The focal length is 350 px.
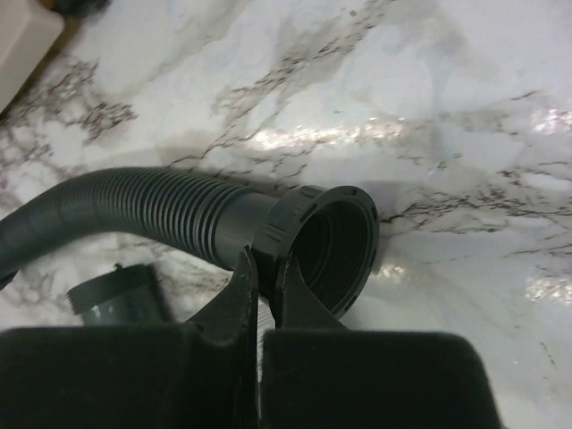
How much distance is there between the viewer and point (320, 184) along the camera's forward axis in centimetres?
19.9

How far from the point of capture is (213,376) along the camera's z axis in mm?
48

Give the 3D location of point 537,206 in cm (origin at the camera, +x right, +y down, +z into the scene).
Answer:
(10.9, -0.5, 15.2)

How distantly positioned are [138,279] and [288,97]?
0.17 m

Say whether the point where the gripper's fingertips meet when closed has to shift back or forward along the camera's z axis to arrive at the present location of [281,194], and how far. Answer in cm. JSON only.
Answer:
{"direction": "forward", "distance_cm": 6.3}

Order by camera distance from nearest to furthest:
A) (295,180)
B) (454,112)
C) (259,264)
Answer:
(259,264)
(454,112)
(295,180)

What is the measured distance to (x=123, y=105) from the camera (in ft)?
0.87

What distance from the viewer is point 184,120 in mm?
238

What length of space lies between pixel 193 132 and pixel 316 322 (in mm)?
190

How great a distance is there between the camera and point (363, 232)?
0.551 ft

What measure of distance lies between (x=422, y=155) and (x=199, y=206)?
0.370ft

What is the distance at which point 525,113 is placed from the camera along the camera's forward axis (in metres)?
0.15

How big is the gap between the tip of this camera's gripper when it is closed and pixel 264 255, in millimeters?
18

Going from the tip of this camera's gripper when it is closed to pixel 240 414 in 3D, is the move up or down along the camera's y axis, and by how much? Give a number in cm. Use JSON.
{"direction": "down", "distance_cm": 1.8}

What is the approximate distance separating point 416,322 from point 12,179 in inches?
16.20

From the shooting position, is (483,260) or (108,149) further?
(108,149)

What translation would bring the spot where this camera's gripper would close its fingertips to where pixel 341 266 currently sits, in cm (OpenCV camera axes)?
(3.3, 0.6, 2.8)

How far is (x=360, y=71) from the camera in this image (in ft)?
0.58

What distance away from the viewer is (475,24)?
0.492ft

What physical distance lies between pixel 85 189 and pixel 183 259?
8.2 centimetres

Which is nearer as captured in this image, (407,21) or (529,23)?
(529,23)

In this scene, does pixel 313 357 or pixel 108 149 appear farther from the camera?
pixel 108 149

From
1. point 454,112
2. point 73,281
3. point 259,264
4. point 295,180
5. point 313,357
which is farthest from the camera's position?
point 73,281

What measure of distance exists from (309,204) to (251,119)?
102 millimetres

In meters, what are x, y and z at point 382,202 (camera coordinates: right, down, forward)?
(0.050, -0.007, 0.184)

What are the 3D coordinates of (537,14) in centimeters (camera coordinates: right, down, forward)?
(10.0, -8.1, 14.0)

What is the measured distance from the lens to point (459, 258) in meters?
0.17
